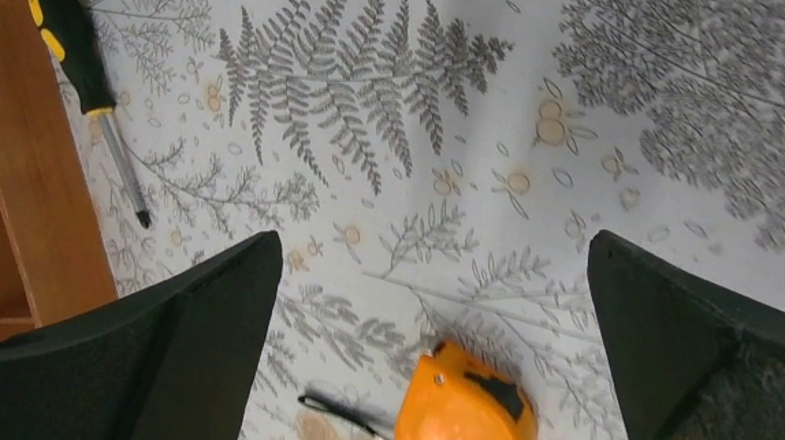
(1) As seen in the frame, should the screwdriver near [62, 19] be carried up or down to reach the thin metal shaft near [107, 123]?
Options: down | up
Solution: down
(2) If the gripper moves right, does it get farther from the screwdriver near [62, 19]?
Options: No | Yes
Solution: Yes
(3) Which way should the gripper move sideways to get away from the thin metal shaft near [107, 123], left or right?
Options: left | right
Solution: right
